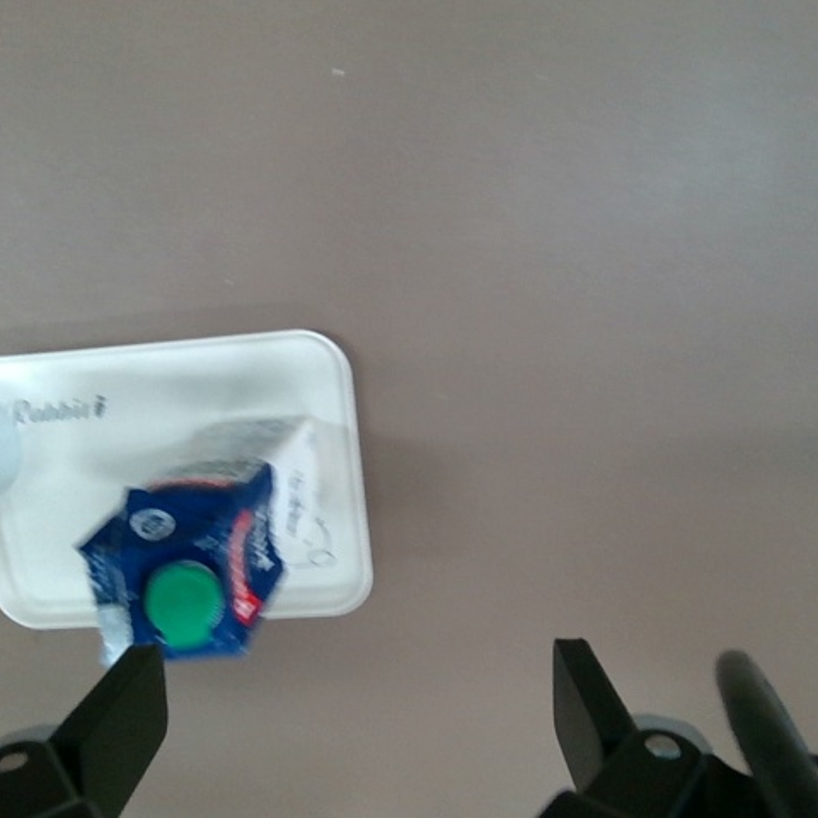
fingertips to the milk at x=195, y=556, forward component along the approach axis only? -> 142 millimeters.
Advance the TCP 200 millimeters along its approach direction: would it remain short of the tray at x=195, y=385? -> Yes.
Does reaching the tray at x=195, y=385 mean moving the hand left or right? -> Left.
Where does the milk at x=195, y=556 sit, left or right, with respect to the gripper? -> Left.
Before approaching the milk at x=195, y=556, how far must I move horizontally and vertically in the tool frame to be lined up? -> 85 millimeters left, then 24 millimeters down.
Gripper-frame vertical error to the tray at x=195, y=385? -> 41 millimeters up.
